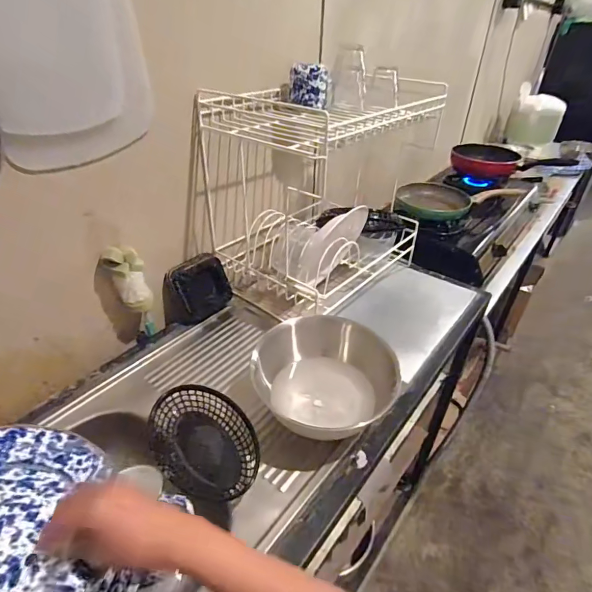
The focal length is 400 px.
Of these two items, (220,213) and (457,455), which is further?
(457,455)

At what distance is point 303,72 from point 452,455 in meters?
1.519

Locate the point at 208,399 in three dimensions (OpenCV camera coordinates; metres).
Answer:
(-0.149, 0.176, 0.678)

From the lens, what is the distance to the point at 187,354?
2.585 feet

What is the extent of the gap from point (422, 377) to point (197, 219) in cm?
54.6

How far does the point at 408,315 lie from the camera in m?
1.086

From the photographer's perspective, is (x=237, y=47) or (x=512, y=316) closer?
(x=237, y=47)

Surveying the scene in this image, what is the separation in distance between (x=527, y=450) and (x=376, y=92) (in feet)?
5.321

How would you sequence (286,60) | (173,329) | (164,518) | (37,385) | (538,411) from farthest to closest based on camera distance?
1. (538,411)
2. (286,60)
3. (173,329)
4. (37,385)
5. (164,518)

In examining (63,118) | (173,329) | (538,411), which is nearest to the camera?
(63,118)

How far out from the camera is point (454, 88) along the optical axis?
182.7 centimetres

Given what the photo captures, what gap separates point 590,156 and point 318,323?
230.5 cm

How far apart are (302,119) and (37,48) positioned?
0.470 metres

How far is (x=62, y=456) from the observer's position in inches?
17.73

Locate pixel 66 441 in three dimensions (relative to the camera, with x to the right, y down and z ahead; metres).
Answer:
(-0.265, 0.168, 0.460)

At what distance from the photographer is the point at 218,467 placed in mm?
724

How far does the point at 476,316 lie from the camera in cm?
91.5

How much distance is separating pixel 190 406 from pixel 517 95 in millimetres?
2436

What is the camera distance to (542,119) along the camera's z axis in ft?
7.155

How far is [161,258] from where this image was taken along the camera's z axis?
2.703ft

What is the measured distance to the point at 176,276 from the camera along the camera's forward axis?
32.06 inches

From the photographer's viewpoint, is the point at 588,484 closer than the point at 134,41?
No

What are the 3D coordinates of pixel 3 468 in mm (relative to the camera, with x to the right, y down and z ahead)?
(-309, 183, 423)
